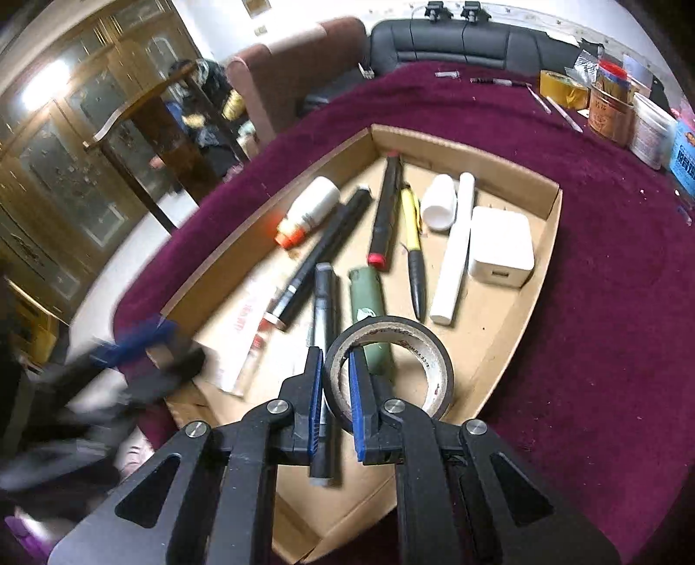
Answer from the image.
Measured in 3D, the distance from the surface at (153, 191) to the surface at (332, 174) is 287.9 centimeters.
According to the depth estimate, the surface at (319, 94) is 108.8 centimeters from the camera.
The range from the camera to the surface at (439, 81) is 37.6 centimeters.
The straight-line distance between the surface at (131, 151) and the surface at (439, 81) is 283.9 centimeters.
